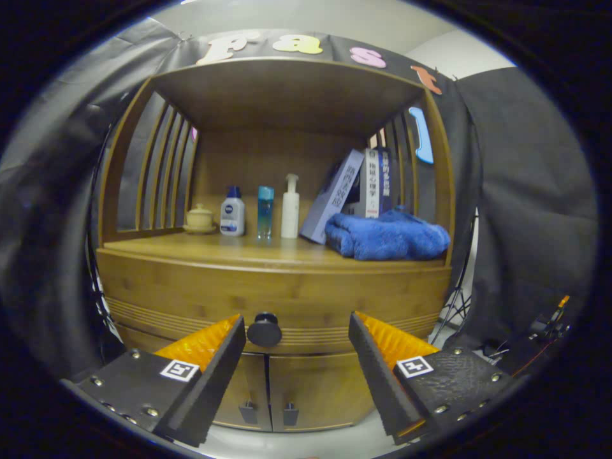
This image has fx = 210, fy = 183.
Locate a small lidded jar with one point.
x=199, y=218
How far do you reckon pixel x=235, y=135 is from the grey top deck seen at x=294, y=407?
This photo doesn't show any grey top deck.
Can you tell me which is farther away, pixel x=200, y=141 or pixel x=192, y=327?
I'd go with pixel x=200, y=141.
